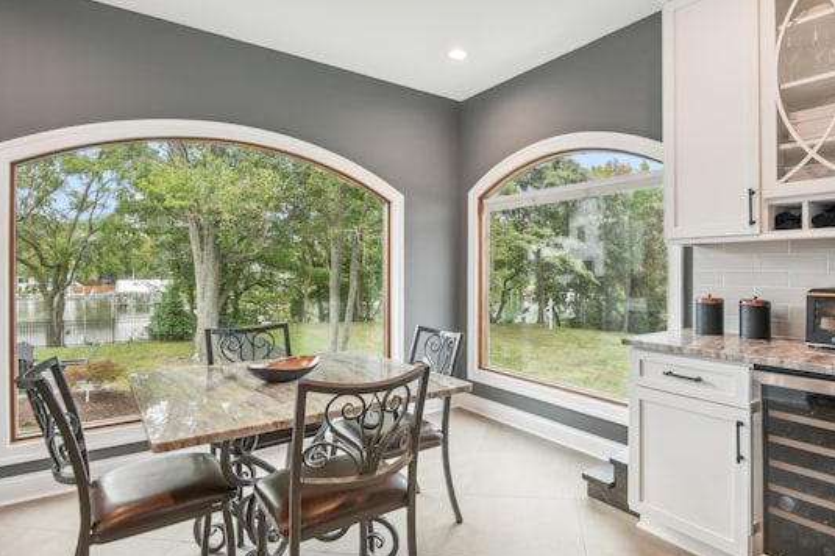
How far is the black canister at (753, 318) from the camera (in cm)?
242.4
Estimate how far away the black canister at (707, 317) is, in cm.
259.2
